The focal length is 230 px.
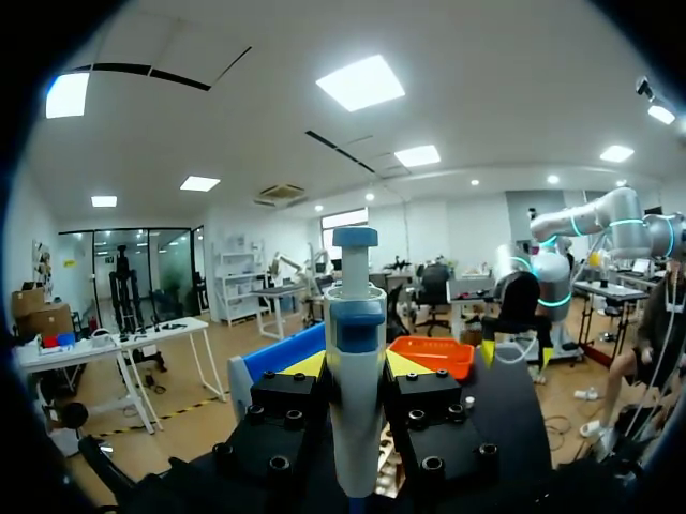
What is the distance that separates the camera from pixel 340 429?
79 mm

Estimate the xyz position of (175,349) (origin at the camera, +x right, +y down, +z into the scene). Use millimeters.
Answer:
(-2753, 1246, 2519)

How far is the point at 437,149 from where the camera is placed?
2.820 meters

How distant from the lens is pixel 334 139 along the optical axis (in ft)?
8.143

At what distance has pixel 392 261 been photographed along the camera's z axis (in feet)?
18.543

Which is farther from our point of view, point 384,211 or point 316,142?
point 384,211

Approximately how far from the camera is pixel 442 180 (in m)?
3.931

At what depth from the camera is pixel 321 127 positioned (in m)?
2.178

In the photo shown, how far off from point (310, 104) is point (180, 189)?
2.765m

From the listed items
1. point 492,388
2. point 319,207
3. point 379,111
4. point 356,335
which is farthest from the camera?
point 319,207

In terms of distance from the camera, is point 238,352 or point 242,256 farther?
point 242,256

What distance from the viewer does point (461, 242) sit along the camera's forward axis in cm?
488.4

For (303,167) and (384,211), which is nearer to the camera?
(303,167)

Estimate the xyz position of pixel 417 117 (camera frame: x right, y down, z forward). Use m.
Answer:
(0.684, -1.655, 2.023)

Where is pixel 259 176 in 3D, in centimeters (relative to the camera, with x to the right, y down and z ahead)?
(-153.8, -149.8, 325.0)

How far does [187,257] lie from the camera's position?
4681 mm

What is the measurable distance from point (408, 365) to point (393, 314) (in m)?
1.941

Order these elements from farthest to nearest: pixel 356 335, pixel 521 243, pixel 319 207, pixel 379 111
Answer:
pixel 319 207 → pixel 521 243 → pixel 379 111 → pixel 356 335

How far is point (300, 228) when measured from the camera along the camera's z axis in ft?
20.877

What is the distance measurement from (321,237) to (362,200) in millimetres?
1951

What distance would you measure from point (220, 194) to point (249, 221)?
4.071 feet

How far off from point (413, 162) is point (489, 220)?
2.638 meters

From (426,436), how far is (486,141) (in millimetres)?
3463
